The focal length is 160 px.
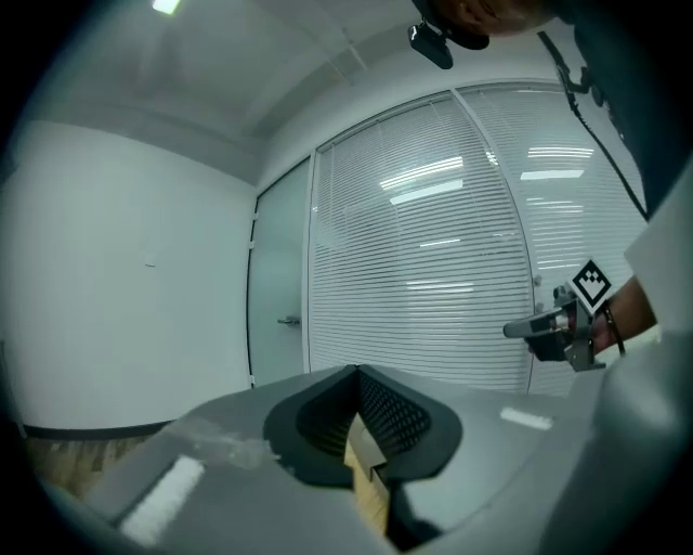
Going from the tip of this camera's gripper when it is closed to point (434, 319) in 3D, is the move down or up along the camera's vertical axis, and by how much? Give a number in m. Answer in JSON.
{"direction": "down", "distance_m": 0.107}

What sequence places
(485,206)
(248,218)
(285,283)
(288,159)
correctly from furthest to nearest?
(248,218) → (288,159) → (285,283) → (485,206)

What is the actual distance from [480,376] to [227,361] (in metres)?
1.83

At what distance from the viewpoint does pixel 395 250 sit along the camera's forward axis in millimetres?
717

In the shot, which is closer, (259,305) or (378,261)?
(378,261)

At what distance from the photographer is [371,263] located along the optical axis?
0.77 meters

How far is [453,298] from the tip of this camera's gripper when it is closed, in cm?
60.8

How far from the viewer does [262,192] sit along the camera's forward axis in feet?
4.88

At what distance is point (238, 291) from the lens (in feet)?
4.58

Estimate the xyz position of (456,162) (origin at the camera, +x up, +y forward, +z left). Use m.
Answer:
(0.538, 0.575, -0.495)

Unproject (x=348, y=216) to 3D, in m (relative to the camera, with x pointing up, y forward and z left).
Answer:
(0.350, 0.875, 0.002)

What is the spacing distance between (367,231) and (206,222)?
1.44 meters

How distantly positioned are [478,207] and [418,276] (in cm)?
38.6

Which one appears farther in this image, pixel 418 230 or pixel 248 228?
pixel 248 228

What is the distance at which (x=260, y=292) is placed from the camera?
1306 mm

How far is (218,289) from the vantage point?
1235 mm

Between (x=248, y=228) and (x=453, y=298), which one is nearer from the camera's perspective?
(x=453, y=298)

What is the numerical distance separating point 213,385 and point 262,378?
476 millimetres

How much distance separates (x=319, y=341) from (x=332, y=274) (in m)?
0.39

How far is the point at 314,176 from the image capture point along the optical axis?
41.09 inches

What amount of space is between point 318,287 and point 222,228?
1.19 metres

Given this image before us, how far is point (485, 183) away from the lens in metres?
0.51

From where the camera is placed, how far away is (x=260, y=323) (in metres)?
1.27

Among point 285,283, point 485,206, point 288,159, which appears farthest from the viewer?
point 288,159

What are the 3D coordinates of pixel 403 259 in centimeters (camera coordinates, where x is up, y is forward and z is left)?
(8.5, 69.4, -24.0)

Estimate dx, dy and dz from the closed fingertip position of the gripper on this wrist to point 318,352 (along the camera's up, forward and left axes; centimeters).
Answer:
(-37.2, 77.7, 17.9)

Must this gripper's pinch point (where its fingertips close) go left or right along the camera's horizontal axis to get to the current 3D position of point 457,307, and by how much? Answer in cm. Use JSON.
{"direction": "right", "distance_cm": 41.1}
